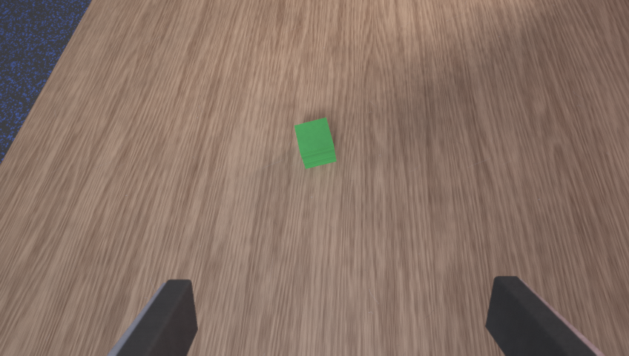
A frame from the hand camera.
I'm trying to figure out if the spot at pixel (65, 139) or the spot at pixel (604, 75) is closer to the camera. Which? spot at pixel (604, 75)
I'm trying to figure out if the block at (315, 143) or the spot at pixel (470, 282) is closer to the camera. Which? spot at pixel (470, 282)
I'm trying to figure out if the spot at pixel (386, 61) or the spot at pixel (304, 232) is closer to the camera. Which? spot at pixel (304, 232)
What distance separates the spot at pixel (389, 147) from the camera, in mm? 417
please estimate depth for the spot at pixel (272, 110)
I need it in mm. 471
